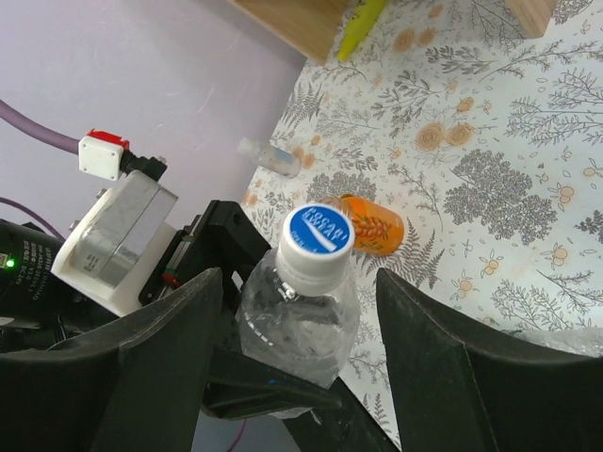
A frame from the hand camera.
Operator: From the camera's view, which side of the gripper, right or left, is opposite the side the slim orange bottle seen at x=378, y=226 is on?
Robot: left
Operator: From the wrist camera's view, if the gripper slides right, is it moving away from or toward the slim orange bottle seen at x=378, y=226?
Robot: toward
